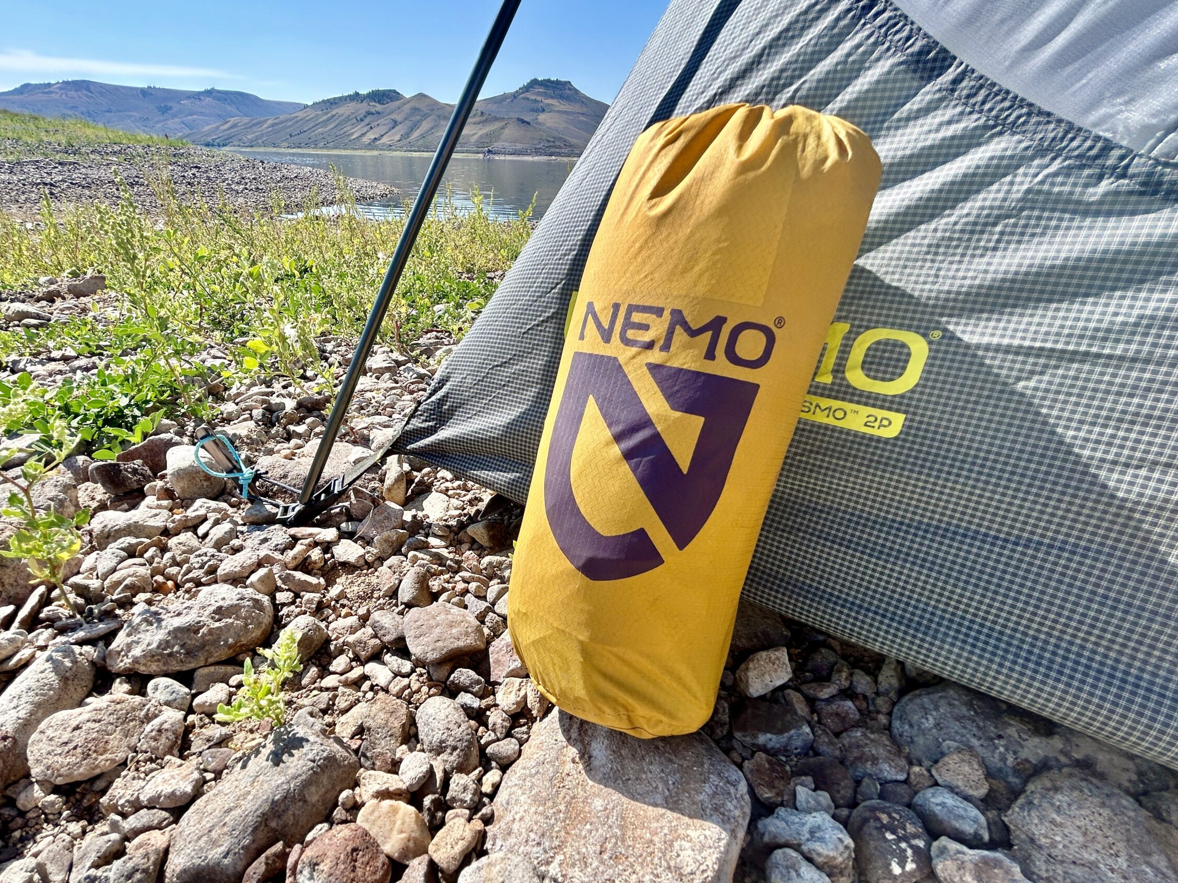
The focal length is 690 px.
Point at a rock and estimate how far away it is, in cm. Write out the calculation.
Pixel: (971, 730)
Edges: (894, 708), (1058, 759)
Apparent size = √((1058 - 894)² + (759 - 708)²) = 172 px
Actual size ≈ 7.3 cm
Distance from the camera = focal length · actual size / apparent size = 690 · 7.3 / 172 = 29.3 cm
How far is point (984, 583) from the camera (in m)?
0.29
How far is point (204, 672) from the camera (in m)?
0.31
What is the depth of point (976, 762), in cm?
28.8
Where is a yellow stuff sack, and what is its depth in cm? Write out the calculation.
Pixel: (680, 403)
Edges: (589, 718), (770, 109)
Apparent size = √((770 - 589)² + (718 - 109)²) = 635 px
Actual size ≈ 26.2 cm
Distance from the camera = focal length · actual size / apparent size = 690 · 26.2 / 635 = 28.5 cm
